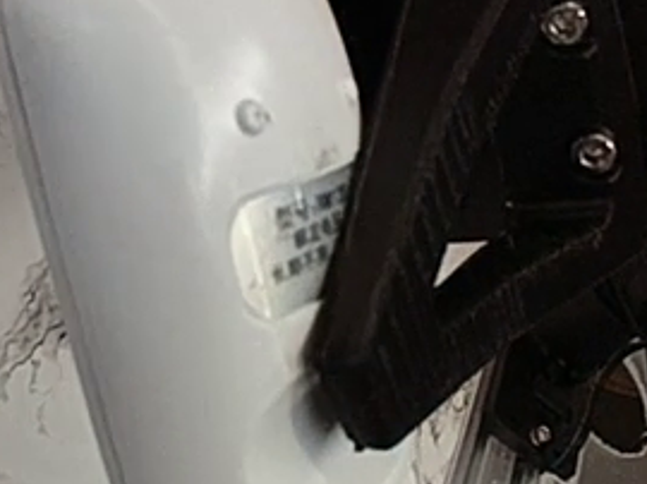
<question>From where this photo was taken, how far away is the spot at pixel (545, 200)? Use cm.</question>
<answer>12.4</answer>
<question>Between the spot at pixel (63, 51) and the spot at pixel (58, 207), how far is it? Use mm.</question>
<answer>15</answer>
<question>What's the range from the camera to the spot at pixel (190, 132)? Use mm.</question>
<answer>71</answer>
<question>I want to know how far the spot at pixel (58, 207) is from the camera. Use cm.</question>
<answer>7.2</answer>
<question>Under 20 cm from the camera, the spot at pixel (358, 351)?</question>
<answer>Yep</answer>
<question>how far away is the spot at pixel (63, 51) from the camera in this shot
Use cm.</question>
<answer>6.8</answer>
